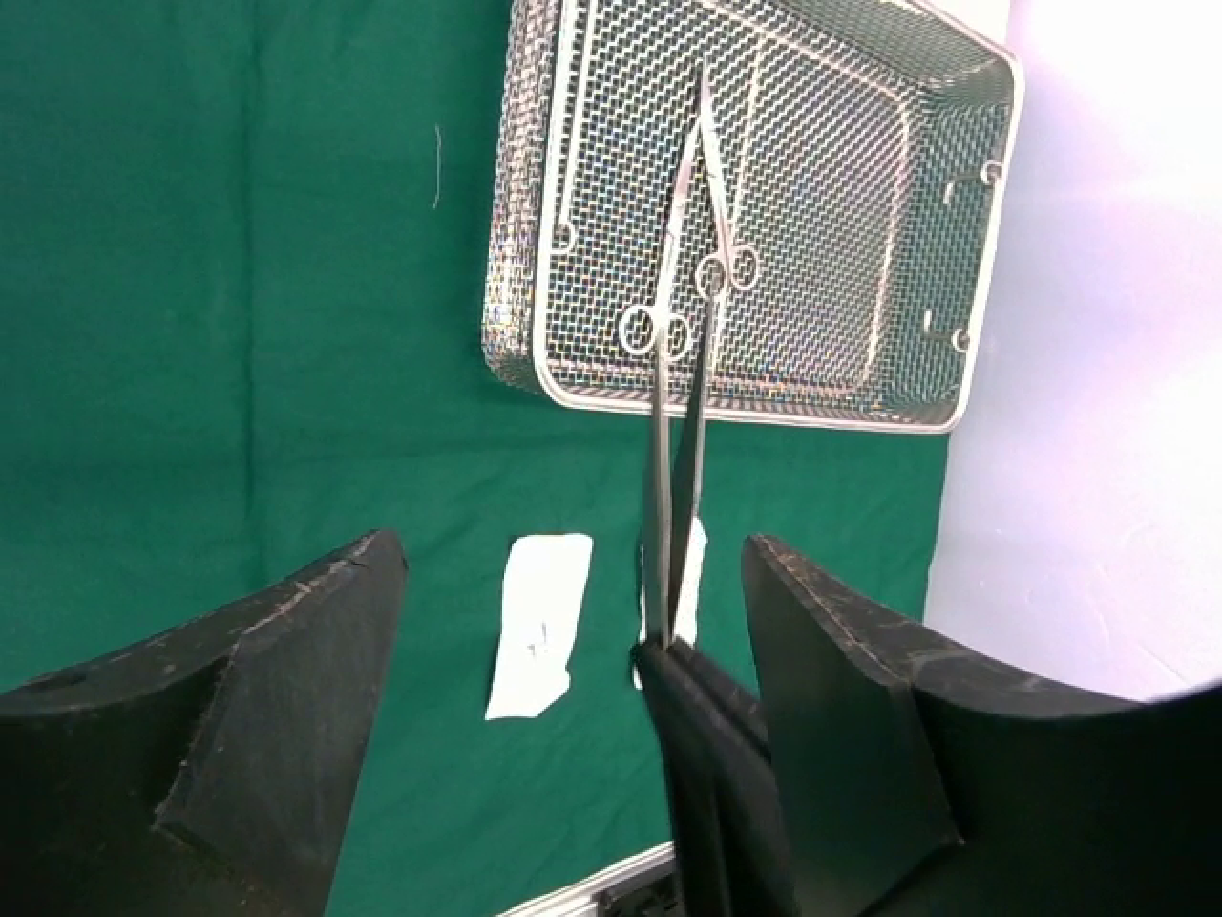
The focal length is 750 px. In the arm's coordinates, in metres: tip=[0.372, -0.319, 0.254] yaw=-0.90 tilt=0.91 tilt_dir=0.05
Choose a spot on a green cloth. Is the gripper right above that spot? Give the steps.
Green cloth: pixel (249, 383)
Where the gripper would land: (277, 422)
Gap right in the picture ≈ -0.011 m
Gap up in the picture ≈ 0.019 m
Picture right, in the arm's axes = (cos(yaw), sin(yaw)) = (cos(-0.90), sin(-0.90)) = (0.622, -0.783)
Picture up, in the arm's axes = (-sin(yaw), cos(yaw)) = (0.783, 0.622)
Move = gap right × picture right + gap up × picture up = -0.011 × (0.622, -0.783) + 0.019 × (0.783, 0.622) = (0.008, 0.020) m
New position = tip + move = (0.372, -0.319) + (0.008, 0.020) = (0.380, -0.299) m
Length of the move = √(0.008² + 0.020²) = 0.022 m
Lined up (within 0.02 m)? 0.022 ≥ 0.02, so no
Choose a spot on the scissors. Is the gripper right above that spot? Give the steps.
Scissors: pixel (728, 268)
Where the gripper would land: (277, 422)
Gap right in the picture ≈ 0.263 m
Gap up in the picture ≈ 0.076 m
Picture right, in the arm's axes = (cos(yaw), sin(yaw)) = (cos(-0.90), sin(-0.90)) = (0.622, -0.783)
Picture up, in the arm's axes = (-sin(yaw), cos(yaw)) = (0.783, 0.622)
Move = gap right × picture right + gap up × picture up = 0.263 × (0.622, -0.783) + 0.076 × (0.783, 0.622) = (0.223, -0.159) m
New position = tip + move = (0.372, -0.319) + (0.223, -0.159) = (0.595, -0.478) m
Length of the move = √(0.223² + (-0.159)²) = 0.274 m
Lined up (within 0.02 m)? 0.274 ≥ 0.02, so no
